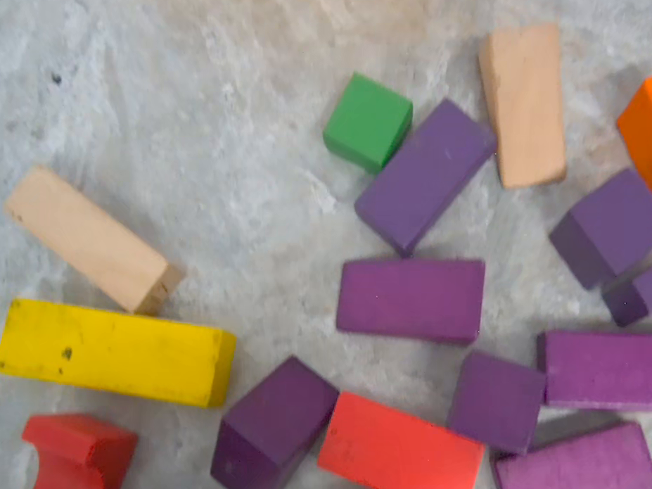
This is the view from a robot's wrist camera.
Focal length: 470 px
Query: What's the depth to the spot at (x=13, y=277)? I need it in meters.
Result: 0.239 meters
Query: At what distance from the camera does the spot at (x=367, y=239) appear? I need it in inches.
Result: 8.3 inches
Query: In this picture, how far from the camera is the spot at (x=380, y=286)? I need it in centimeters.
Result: 19.3 centimeters
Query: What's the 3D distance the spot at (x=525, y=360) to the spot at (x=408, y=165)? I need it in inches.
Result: 3.6 inches
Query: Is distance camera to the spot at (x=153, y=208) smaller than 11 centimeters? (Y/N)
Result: N
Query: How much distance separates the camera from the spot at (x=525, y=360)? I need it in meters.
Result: 0.183 meters
